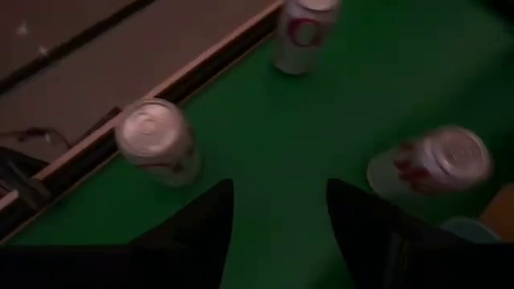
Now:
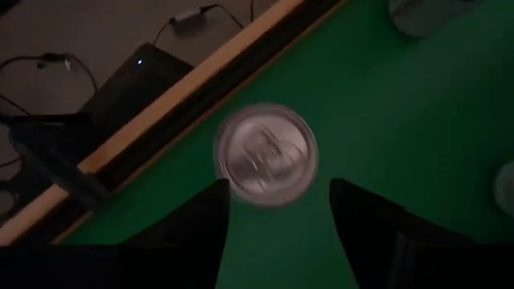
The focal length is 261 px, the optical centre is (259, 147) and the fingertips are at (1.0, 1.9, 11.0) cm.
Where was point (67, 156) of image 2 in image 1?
[20, 166]
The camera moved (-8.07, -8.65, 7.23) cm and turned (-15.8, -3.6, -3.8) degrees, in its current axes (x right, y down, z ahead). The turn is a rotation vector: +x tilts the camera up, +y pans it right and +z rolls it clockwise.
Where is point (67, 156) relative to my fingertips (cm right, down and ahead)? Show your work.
In image 1: (20, 166)
Lens distortion: small
Without the rotation = (20, 166) rotated by (15.8, 3.6, 3.8) degrees = (45, 79)
Parallax in y = 79 − 156 = -77 px
Pixels from centre = 79 − 147 = -68 px
Depth = (focal length × move down − pixels from centre × move ahead) / parallax = (261 × (-8.65) − (-68) × 7.23) / (-77) = (-2257.65 − (-491.64)) / (-77) = -1766.01 / (-77) = 22.9 cm
Right of the camera ≈ -17.0 cm
Down from the camera ≈ 0.9 cm
From the fingertips = (right, down, depth) − fingertips = (-17.0, 0.9, 22.9) − (1.0, 1.9, 11.0) = (-18.0, -1.0, 11.9) cm
Between the fingers? no
